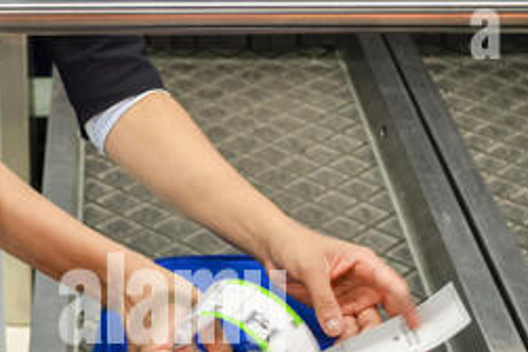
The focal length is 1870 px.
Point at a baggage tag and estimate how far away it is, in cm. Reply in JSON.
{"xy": [303, 346], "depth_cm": 203.2}
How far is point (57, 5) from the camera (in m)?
1.905
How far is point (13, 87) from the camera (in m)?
3.356
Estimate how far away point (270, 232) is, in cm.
231.1
